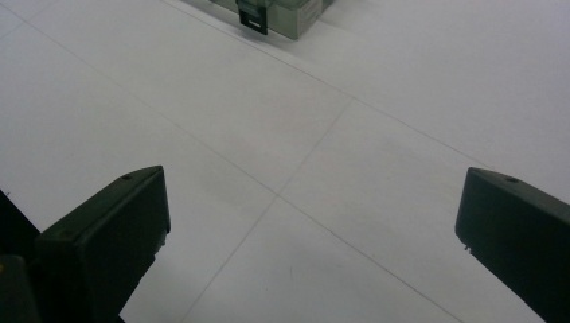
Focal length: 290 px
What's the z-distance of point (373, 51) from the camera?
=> Roughly 235 mm.
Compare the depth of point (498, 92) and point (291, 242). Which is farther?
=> Point (498, 92).
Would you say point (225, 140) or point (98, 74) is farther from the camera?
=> Point (98, 74).
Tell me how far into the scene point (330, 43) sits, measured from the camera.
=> Roughly 241 mm.
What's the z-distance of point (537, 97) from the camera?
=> Roughly 209 mm.
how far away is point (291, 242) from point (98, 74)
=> Roughly 212 mm.
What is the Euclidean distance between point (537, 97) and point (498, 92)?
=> Roughly 26 mm.
